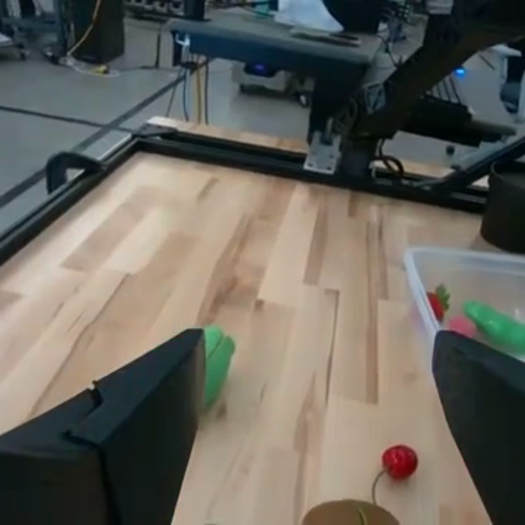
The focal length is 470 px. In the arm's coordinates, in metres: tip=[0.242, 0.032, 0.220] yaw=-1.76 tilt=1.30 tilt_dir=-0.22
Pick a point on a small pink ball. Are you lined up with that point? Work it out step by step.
Small pink ball: pixel (464, 321)
Where the gripper would land if it went straight down: below the picture
Gap right in the picture ≈ 0.214 m
Gap up in the picture ≈ 0.297 m
Picture right, in the arm's axes = (cos(yaw), sin(yaw)) = (cos(-1.76), sin(-1.76)) = (-0.188, -0.982)
Picture up, in the arm's axes = (-sin(yaw), cos(yaw)) = (0.982, -0.188)
Move = gap right * picture right + gap up * picture up = 0.214 * (-0.188, -0.982) + 0.297 * (0.982, -0.188) = (0.251, -0.266) m
Goal = tip + move = (0.242, 0.032) + (0.251, -0.266) = (0.493, -0.234) m
Length of the move = sqrt(0.251^2 + (-0.266)^2) = 0.366 m
Lined up (within 0.02 m)? 0.366 >= 0.02, so no
